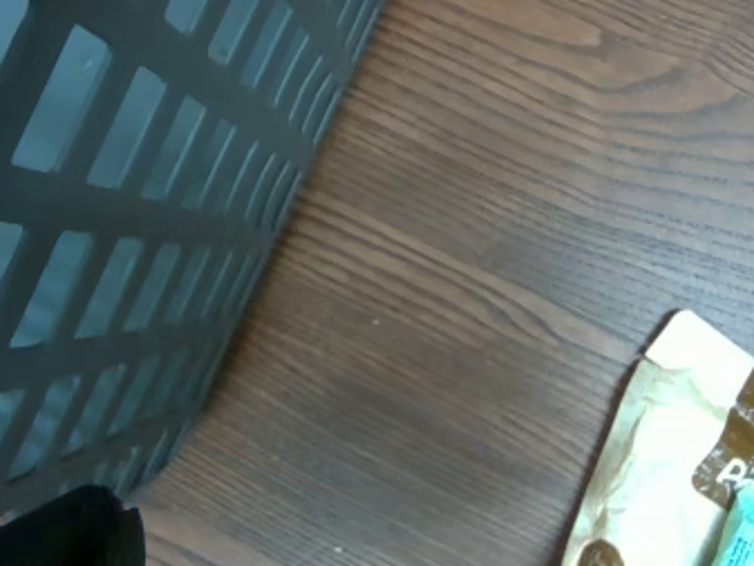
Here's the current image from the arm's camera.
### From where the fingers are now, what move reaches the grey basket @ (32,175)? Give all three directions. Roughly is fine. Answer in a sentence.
The move is 0.08m left, 0.03m up and 0.06m forward.

